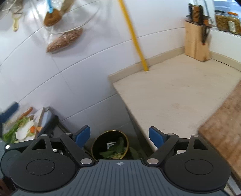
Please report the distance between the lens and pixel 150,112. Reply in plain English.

From the viewpoint of this photo, pixel 150,112 is 34.0 centimetres away.

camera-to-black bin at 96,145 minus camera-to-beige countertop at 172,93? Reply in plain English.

The black bin at 96,145 sits deeper in the scene than the beige countertop at 172,93, by 29.5 centimetres.

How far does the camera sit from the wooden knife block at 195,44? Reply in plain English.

From the lens, the wooden knife block at 195,44 is about 43.1 centimetres away.

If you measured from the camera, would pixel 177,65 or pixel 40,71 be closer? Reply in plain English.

When pixel 177,65 and pixel 40,71 are compared by distance to the camera, the closer is pixel 40,71.

